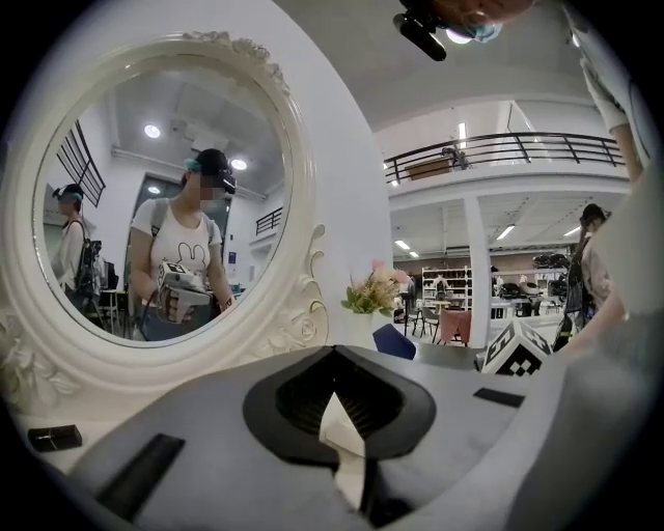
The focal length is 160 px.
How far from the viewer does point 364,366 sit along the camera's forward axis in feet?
0.230

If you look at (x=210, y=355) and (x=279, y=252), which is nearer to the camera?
(x=210, y=355)

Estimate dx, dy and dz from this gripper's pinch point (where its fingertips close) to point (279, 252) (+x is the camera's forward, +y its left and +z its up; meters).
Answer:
(0.174, 0.108, 0.077)

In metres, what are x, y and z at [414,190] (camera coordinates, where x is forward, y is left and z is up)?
(2.476, -1.472, 1.354)

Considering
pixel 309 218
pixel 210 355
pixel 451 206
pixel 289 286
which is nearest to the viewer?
pixel 210 355

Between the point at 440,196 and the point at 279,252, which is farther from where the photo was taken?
the point at 440,196

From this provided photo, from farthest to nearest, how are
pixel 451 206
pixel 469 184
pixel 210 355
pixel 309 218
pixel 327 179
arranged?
pixel 451 206, pixel 469 184, pixel 327 179, pixel 309 218, pixel 210 355

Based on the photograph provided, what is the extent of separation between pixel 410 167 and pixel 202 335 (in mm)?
3772

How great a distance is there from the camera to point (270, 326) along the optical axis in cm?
24.5

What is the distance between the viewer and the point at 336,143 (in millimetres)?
462

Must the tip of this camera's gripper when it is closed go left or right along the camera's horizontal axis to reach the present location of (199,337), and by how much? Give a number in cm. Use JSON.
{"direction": "left", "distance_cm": 19.1}

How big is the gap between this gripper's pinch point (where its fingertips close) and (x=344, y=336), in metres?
0.342

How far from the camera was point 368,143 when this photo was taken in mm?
802

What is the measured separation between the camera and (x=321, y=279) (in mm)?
358

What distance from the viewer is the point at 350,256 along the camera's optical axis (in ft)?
1.573

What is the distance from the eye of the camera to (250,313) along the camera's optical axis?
21.4 centimetres

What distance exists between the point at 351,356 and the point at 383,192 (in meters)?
1.029

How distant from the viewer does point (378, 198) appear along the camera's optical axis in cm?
79.4

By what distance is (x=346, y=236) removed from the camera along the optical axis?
1.530ft

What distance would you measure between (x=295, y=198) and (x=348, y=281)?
268 mm

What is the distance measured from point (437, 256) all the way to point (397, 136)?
4.208m

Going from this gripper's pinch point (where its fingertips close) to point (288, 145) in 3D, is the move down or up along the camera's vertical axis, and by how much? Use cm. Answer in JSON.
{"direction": "up", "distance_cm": 34.3}

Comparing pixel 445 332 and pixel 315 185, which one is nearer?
pixel 315 185

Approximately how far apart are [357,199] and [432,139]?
420.4 cm

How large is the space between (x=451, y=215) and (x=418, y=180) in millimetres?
979

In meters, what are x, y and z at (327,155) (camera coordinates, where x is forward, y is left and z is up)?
(0.409, 0.016, 0.328)

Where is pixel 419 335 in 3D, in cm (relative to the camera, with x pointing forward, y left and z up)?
(328.1, -207.8, -168.4)
